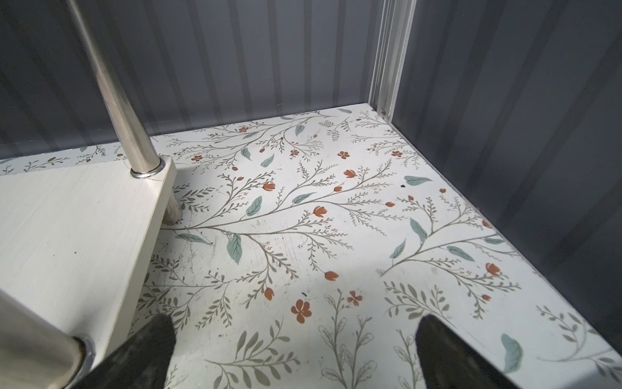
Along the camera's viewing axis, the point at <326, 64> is 44.1 cm out.
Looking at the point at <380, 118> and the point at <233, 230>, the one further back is the point at <380, 118>.
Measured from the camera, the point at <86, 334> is 13.0 cm away.
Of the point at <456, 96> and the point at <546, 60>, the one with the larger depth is the point at <456, 96>.
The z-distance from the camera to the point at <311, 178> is 32.2 cm.
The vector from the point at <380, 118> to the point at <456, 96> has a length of 11.6 cm.
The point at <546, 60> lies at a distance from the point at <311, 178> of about 25.1 cm.
